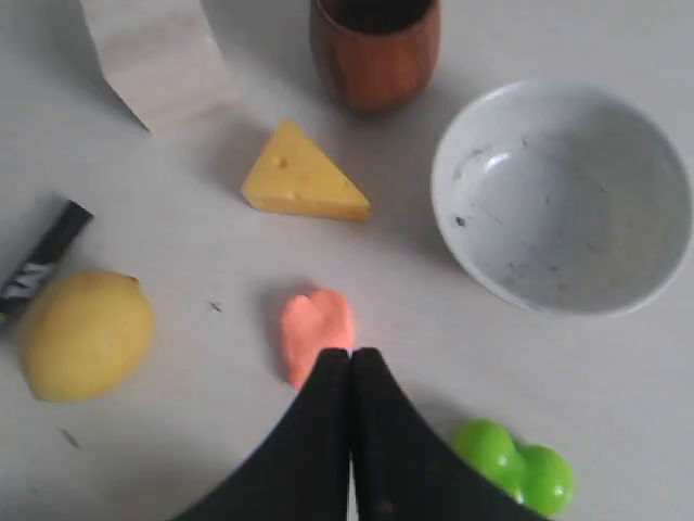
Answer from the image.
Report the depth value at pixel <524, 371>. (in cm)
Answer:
30.2 centimetres.
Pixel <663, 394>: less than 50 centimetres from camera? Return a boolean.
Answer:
True
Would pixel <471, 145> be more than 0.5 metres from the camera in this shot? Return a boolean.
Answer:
False
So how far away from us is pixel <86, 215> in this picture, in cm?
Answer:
32.9 centimetres.
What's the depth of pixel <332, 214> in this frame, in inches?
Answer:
12.7 inches.
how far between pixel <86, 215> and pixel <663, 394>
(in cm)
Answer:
34.9 centimetres.
